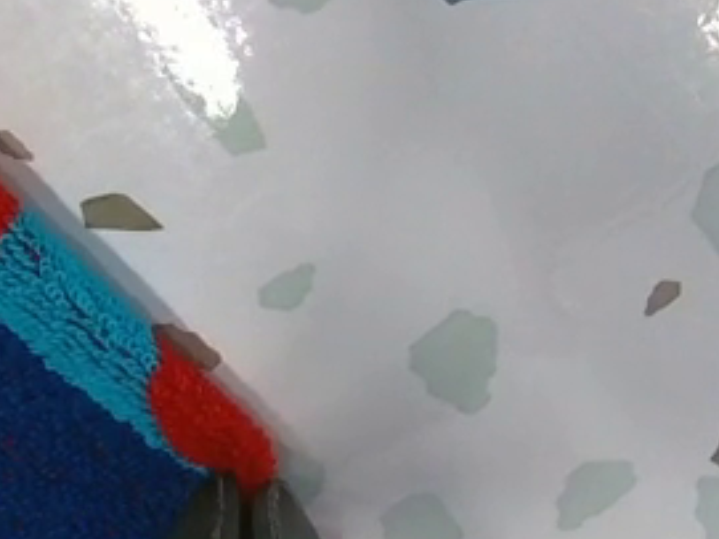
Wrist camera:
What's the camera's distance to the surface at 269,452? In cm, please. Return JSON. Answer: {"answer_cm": 14.2}
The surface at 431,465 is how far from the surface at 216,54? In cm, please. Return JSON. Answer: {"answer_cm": 6.2}
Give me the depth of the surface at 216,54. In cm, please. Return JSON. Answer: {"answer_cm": 11.8}
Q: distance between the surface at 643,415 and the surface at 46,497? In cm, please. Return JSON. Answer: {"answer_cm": 8.2}
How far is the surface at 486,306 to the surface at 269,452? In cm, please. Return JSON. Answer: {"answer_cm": 3.6}
